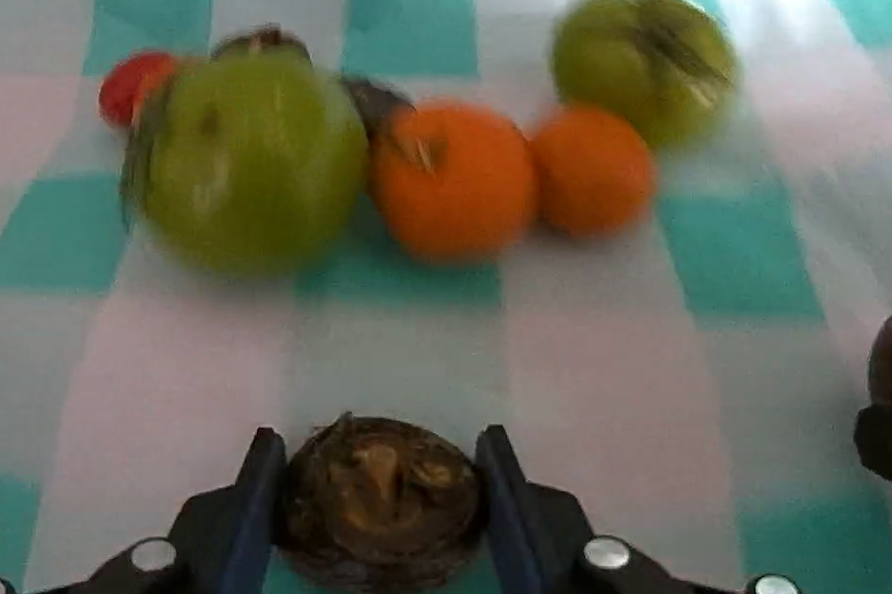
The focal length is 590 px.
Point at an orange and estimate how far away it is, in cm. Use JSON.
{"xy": [451, 168], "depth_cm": 13.9}
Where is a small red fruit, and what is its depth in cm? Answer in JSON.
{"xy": [140, 74], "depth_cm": 18.5}
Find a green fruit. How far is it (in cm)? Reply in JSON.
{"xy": [646, 57], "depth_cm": 15.5}
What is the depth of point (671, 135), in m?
0.162
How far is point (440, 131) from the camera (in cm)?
14.1
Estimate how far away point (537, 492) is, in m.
0.093
